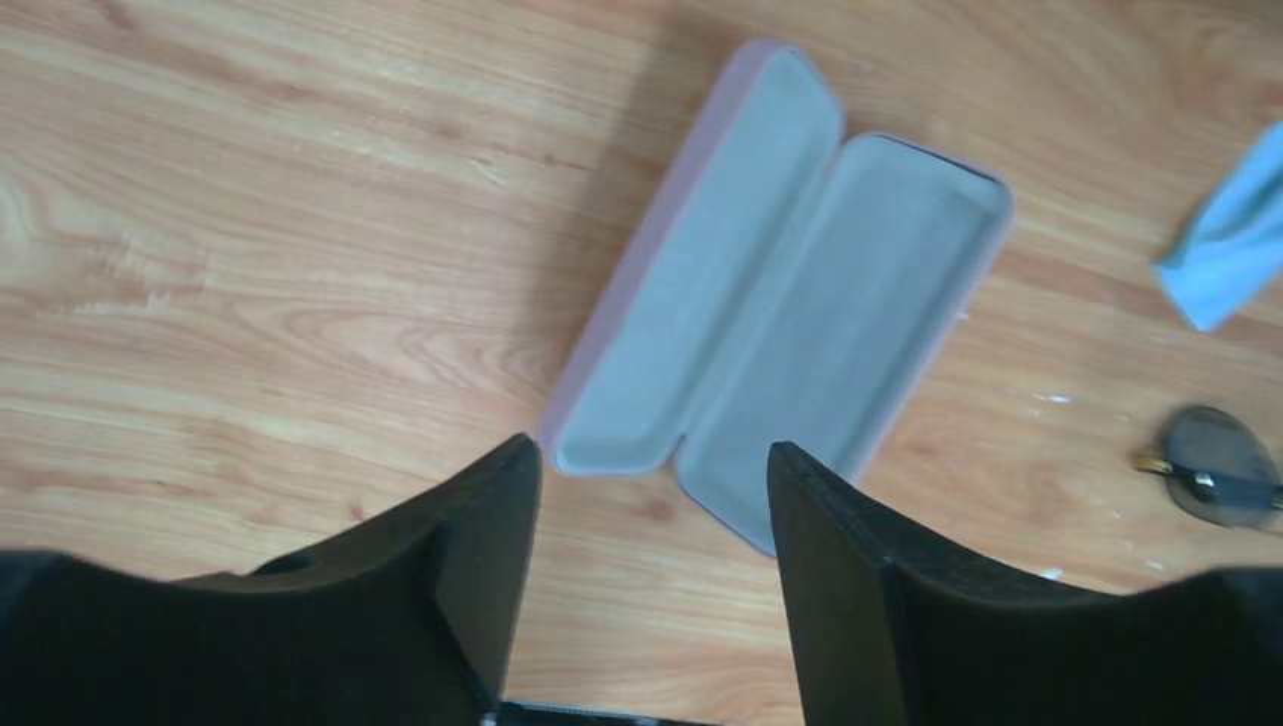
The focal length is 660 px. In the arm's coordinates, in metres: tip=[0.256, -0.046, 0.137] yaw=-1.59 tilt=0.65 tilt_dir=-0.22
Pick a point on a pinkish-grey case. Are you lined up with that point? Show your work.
Pinkish-grey case: at (808, 256)
Spot straight below the gripper: (615, 361)
Gap right in the picture ≈ 0.081 m
Gap up in the picture ≈ 0.036 m
Picture right, in the arm's axes = (cos(yaw), sin(yaw)) = (cos(-1.59), sin(-1.59)) = (-0.019, -1.000)
Picture up, in the arm's axes = (-sin(yaw), cos(yaw)) = (1.000, -0.019)
Move = gap right × picture right + gap up × picture up = 0.081 × (-0.019, -1.000) + 0.036 × (1.000, -0.019) = (0.034, -0.082) m
Target = tip + move = (0.256, -0.046) + (0.034, -0.082) = (0.290, -0.128) m
Length of the move = √(0.034² + (-0.082)²) = 0.089 m
Lined up (within 0.02 m)? 0.089 ≥ 0.02, so no
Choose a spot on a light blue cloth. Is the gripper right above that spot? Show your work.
Light blue cloth: at (1223, 263)
Spot straight below the gripper: (615, 361)
Gap right in the picture ≈ 0.281 m
Gap up in the picture ≈ 0.035 m
Picture right, in the arm's axes = (cos(yaw), sin(yaw)) = (cos(-1.59), sin(-1.59)) = (-0.019, -1.000)
Picture up, in the arm's axes = (-sin(yaw), cos(yaw)) = (1.000, -0.019)
Move = gap right × picture right + gap up × picture up = 0.281 × (-0.019, -1.000) + 0.035 × (1.000, -0.019) = (0.030, -0.282) m
Target = tip + move = (0.256, -0.046) + (0.030, -0.282) = (0.286, -0.328) m
Length of the move = √(0.030² + (-0.282)²) = 0.284 m
Lined up (within 0.02 m)? 0.284 ≥ 0.02, so no
